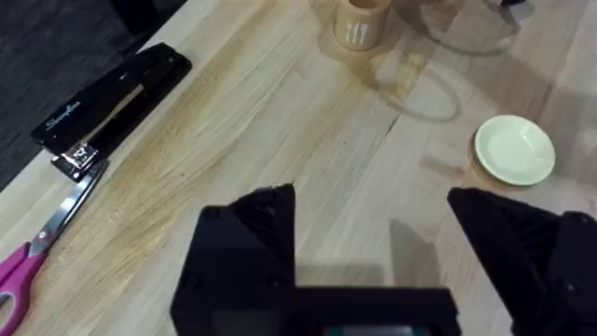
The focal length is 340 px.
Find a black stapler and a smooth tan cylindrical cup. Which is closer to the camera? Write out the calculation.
Black stapler: pixel (84, 131), depth ≈ 33.3 cm
Smooth tan cylindrical cup: pixel (361, 14), depth ≈ 36.9 cm
Comparison: 33.3 < 36.9
Answer: black stapler
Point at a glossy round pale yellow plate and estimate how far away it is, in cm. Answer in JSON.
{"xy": [515, 150], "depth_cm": 36.0}
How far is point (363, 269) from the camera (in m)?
0.321
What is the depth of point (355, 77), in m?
0.404
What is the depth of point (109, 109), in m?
0.347
